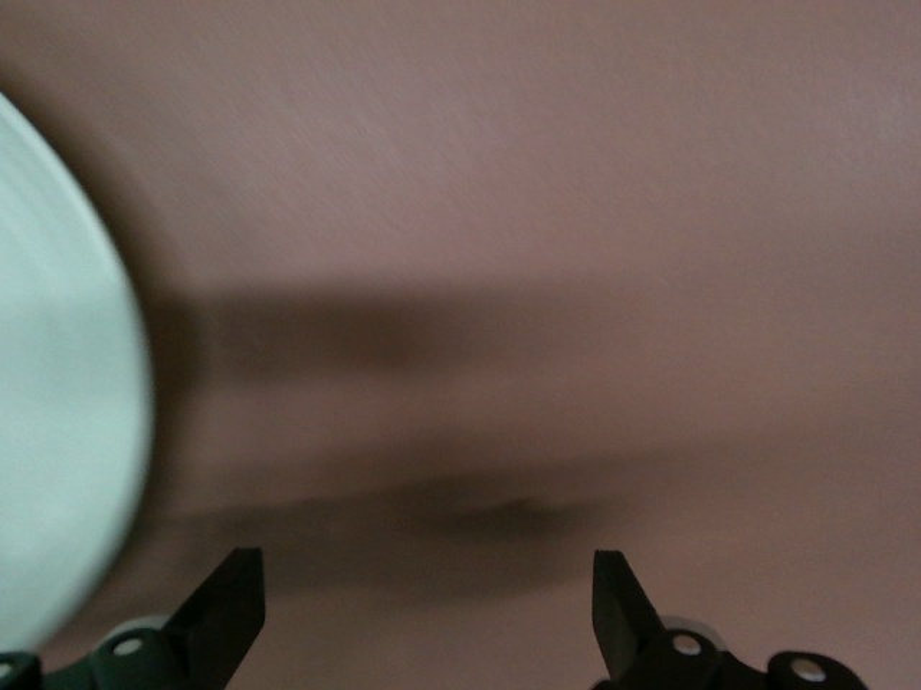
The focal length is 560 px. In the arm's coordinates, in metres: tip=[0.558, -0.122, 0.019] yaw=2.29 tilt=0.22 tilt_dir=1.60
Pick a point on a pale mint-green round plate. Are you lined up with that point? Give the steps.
Pale mint-green round plate: at (75, 367)
Spot straight below the gripper: (421, 516)
Gap right in the image ≈ -0.095 m
Gap up in the image ≈ 0.060 m
Image right, in the arm's axes = (cos(yaw), sin(yaw)) = (cos(2.29), sin(2.29)) = (-0.659, 0.752)
Image up, in the arm's axes = (-sin(yaw), cos(yaw)) = (-0.752, -0.659)
Move = gap right · image right + gap up · image up = -0.095 · (-0.659, 0.752) + 0.060 · (-0.752, -0.659) = (0.017, -0.111) m
Target = tip + move = (0.558, -0.122) + (0.017, -0.111) = (0.575, -0.233) m
Distance to move = √(0.017² + (-0.111)²) = 0.112 m
Lined up (within 0.02 m)? 0.112 ≥ 0.02, so no
